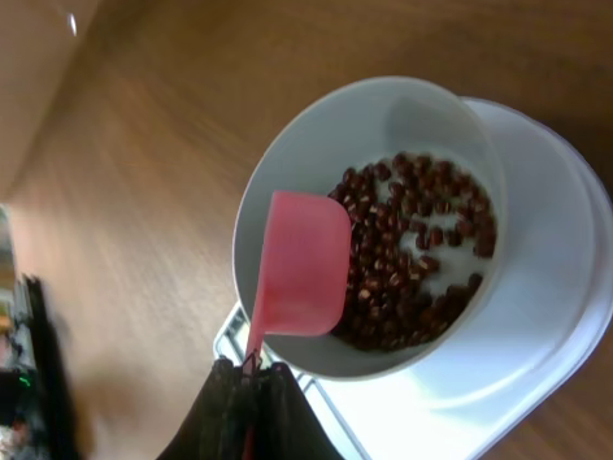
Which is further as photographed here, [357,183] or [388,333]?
[357,183]

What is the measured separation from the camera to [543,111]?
218mm

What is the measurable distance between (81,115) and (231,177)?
0.447 metres

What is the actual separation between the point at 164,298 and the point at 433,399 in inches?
10.43

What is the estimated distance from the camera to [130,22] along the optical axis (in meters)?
0.615

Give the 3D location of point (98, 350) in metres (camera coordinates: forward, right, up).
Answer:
(0.423, -0.220, -0.127)

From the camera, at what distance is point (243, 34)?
1.327ft

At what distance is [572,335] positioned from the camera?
164mm

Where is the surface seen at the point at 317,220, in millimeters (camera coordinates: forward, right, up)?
(117, 3, 3)

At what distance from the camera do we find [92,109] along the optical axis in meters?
0.621

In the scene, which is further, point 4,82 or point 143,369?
point 4,82

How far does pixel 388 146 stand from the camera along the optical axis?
0.209 meters

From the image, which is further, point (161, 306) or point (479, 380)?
point (161, 306)

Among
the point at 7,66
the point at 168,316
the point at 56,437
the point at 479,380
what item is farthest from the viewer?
the point at 7,66

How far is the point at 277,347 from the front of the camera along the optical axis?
172 mm

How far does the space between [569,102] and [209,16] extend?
1.258 feet

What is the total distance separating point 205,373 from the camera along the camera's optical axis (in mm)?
314

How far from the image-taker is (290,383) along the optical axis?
0.260 feet

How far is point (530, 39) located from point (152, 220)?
13.65 inches

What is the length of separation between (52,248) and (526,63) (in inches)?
24.02

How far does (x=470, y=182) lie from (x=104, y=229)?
0.437 m

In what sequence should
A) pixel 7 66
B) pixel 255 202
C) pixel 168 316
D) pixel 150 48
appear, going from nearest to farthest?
1. pixel 255 202
2. pixel 168 316
3. pixel 150 48
4. pixel 7 66

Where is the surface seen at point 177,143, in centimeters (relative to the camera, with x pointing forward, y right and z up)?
(42.9, -13.6, 9.0)
